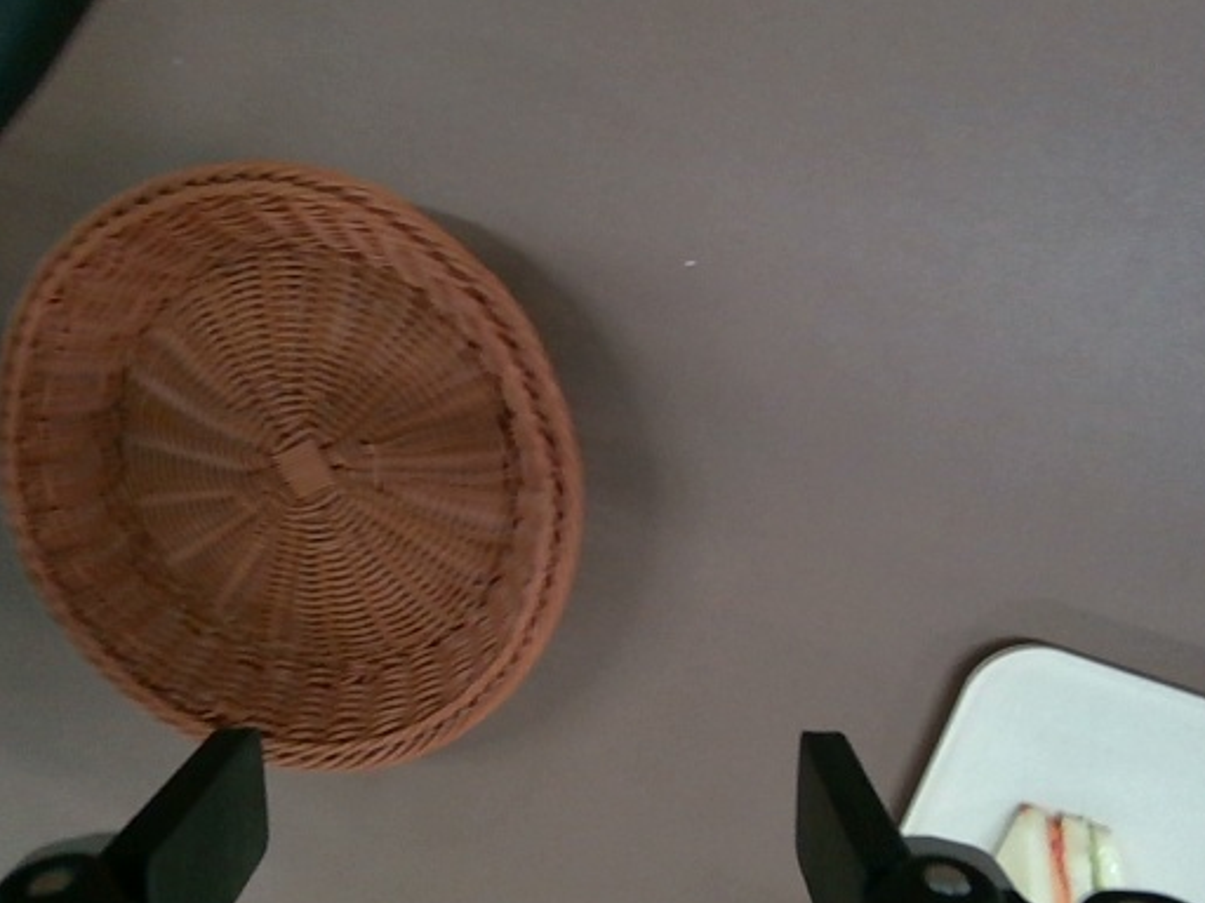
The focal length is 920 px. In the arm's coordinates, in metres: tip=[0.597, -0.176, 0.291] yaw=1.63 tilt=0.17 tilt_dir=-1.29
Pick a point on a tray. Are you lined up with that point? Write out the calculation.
Tray: pixel (1189, 767)
Where the gripper would land: (676, 440)
Offset right in the image ≈ 0.248 m
Offset up in the image ≈ -0.155 m
Image right, in the arm's axes = (cos(yaw), sin(yaw)) = (cos(1.63), sin(1.63)) = (-0.059, 0.998)
Image up, in the arm's axes = (-sin(yaw), cos(yaw)) = (-0.998, -0.059)
Move = offset right * image right + offset up * image up = 0.248 * (-0.059, 0.998) + (-0.155) * (-0.998, -0.059) = (0.140, 0.257) m
Target = tip + move = (0.597, -0.176) + (0.140, 0.257) = (0.737, 0.081) m
Distance to move = sqrt(0.140^2 + 0.257^2) = 0.293 m
Lined up (within 0.02 m)? 0.293 >= 0.02, so no
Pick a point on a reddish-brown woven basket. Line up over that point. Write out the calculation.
Reddish-brown woven basket: pixel (283, 466)
Where the gripper would land: (676, 440)
Offset right in the image ≈ -0.197 m
Offset up in the image ≈ -0.014 m
Image right, in the arm's axes = (cos(yaw), sin(yaw)) = (cos(1.63), sin(1.63)) = (-0.059, 0.998)
Image up, in the arm's axes = (-sin(yaw), cos(yaw)) = (-0.998, -0.059)
Move = offset right * image right + offset up * image up = -0.197 * (-0.059, 0.998) + (-0.014) * (-0.998, -0.059) = (0.026, -0.196) m
Target = tip + move = (0.597, -0.176) + (0.026, -0.196) = (0.623, -0.372) m
Distance to move = sqrt(0.026^2 + (-0.196)^2) = 0.198 m
Lined up before moving (within 0.02 m)? 0.198 >= 0.02, so no
